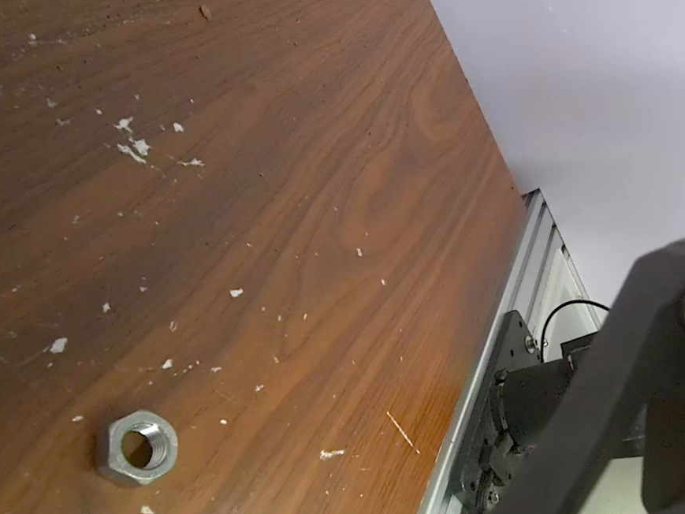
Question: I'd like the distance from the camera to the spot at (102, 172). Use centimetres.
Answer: The depth is 25.4 centimetres.

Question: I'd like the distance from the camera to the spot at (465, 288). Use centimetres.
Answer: The depth is 43.7 centimetres.

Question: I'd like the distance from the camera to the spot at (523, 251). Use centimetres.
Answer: The depth is 53.9 centimetres.

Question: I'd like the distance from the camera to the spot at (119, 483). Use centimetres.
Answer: The depth is 20.7 centimetres.

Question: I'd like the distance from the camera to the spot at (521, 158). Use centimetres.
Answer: The depth is 58.3 centimetres.

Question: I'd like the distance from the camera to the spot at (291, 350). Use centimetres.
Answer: The depth is 28.7 centimetres.

